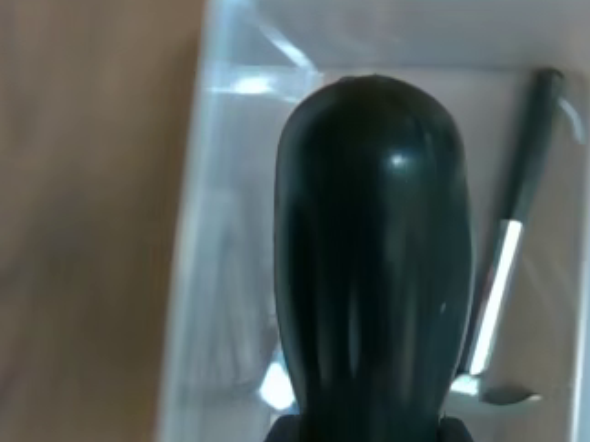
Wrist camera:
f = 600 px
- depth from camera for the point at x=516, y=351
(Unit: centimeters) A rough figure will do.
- about 30 centimeters
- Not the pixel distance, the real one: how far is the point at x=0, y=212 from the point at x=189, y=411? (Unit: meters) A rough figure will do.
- about 0.24 meters
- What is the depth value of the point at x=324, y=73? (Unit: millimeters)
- about 337 millimeters
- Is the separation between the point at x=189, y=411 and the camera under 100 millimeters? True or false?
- false
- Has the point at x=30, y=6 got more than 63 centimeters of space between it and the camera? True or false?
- false
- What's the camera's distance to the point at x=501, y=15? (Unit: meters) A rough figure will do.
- about 0.26 meters
